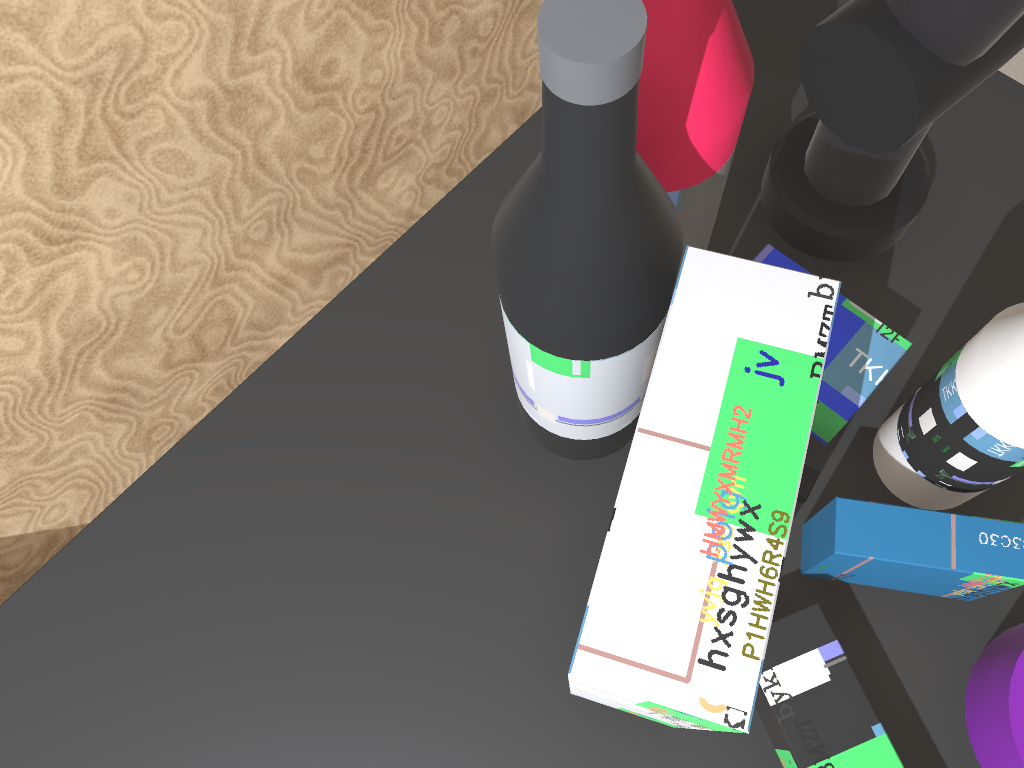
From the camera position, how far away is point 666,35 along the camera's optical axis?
12.82 inches

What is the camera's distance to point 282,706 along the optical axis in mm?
465

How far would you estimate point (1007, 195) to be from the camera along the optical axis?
0.547 m

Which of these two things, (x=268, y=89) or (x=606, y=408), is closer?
(x=606, y=408)

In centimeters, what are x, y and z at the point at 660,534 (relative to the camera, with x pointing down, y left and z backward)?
(4.8, -4.7, -27.6)

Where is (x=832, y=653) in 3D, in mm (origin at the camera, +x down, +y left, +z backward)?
(130, -155, -419)

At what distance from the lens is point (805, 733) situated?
1.337ft

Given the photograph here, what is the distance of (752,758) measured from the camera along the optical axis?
0.441m

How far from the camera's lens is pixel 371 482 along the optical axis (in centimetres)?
50.7

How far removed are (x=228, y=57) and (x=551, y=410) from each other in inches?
12.54

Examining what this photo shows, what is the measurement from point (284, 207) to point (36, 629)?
13.92 inches

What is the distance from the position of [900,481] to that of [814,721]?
0.456 feet

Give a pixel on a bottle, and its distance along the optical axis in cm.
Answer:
(586, 238), 30.2 cm

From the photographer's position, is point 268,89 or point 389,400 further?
point 268,89

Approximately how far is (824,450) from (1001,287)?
0.155m

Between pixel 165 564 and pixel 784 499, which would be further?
pixel 165 564

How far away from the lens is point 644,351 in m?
0.377

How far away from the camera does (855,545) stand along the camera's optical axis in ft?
1.341
